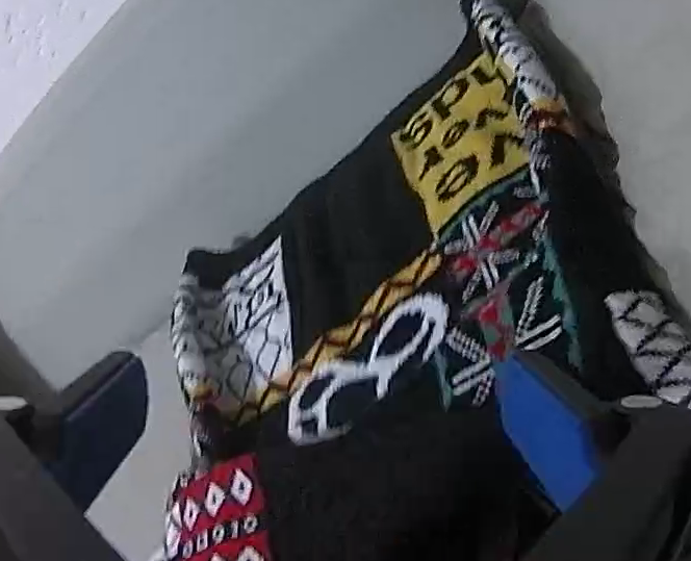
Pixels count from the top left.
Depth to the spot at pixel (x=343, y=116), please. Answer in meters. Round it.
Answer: 0.73 meters
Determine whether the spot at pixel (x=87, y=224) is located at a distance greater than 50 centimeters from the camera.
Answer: yes
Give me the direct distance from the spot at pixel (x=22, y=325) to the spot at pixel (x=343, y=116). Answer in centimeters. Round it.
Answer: 55 centimeters
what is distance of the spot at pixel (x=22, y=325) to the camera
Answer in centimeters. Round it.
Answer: 99 centimeters
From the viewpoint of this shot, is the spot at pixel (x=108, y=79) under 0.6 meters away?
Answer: no
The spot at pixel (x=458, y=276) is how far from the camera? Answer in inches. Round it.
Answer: 20 inches
